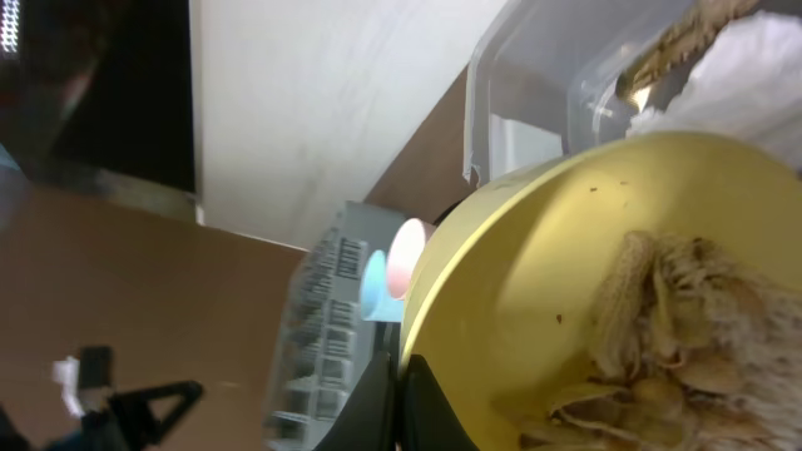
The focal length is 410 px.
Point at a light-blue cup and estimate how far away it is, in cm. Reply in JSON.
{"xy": [380, 307], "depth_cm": 40.9}
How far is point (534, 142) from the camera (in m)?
0.29
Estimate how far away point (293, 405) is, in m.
0.84
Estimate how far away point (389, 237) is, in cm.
64.1
